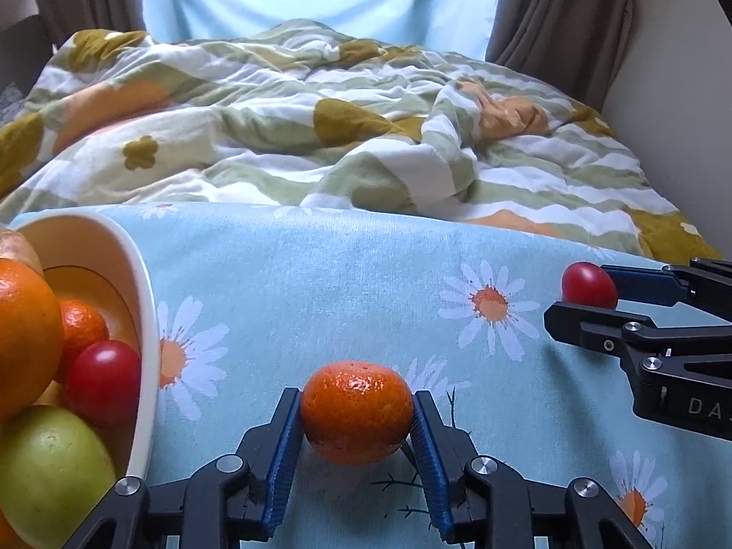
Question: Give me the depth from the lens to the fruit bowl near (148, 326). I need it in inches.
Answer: About 4.1 inches.

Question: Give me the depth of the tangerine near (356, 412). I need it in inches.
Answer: About 3.9 inches.

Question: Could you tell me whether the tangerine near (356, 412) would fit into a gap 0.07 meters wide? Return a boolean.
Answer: True

